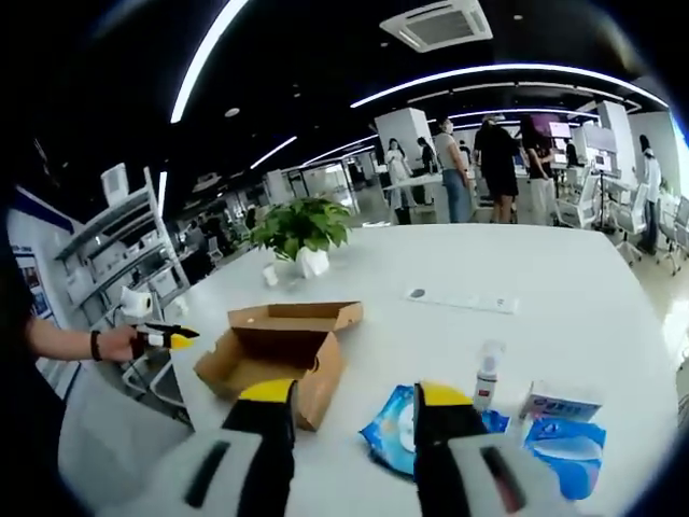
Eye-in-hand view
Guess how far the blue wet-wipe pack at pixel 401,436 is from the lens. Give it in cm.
The depth is 22.6 cm.

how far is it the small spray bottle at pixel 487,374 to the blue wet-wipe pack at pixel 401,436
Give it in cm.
About 12.9 cm.

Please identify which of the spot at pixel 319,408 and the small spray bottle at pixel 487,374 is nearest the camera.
The small spray bottle at pixel 487,374 is the nearer one.

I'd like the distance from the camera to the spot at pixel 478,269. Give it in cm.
That's 57.9 cm.

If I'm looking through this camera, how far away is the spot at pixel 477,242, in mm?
732 mm or so.

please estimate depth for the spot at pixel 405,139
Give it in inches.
185.0 in or so.

